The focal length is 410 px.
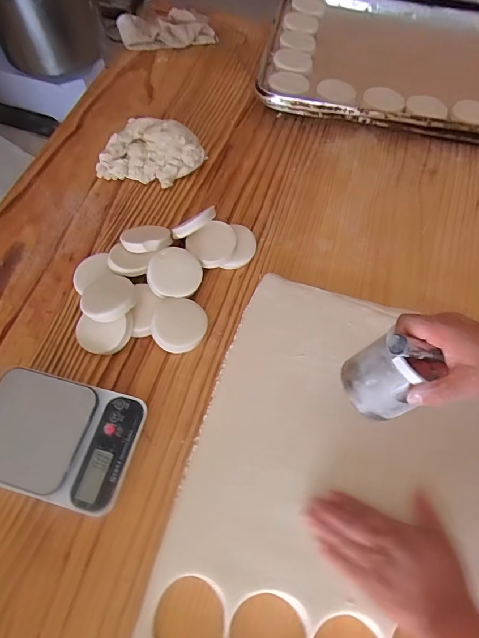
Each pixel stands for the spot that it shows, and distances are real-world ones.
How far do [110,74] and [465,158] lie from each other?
2.153 ft

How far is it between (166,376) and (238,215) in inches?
11.26

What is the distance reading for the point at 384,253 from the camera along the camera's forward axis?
2.004 feet

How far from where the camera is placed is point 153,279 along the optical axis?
0.547 m

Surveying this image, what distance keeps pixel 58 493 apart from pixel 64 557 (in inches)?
2.61

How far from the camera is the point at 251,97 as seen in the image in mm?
744

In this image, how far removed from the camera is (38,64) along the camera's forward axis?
51.55 inches

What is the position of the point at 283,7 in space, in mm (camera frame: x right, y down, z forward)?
(86, -607, 789)

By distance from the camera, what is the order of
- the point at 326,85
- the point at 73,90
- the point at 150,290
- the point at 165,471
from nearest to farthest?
the point at 165,471 < the point at 150,290 < the point at 326,85 < the point at 73,90

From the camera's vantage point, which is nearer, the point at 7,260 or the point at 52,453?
the point at 52,453

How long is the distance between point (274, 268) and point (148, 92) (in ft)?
1.464

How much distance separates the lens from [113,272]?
56.0 centimetres

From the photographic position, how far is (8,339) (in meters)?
0.539

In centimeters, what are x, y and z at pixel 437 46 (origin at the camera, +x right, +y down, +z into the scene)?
(39.9, -55.1, 81.9)

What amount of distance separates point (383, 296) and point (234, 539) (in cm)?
38.0

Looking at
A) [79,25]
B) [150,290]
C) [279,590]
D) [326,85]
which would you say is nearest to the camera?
[279,590]

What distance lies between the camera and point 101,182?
659 mm

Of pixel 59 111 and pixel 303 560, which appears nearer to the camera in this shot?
pixel 303 560

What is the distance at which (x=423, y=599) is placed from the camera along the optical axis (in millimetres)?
378

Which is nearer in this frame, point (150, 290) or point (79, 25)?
point (150, 290)

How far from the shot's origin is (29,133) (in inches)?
58.79

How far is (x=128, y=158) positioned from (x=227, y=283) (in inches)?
10.62

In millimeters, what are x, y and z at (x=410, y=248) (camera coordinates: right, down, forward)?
(260, -108, 616)
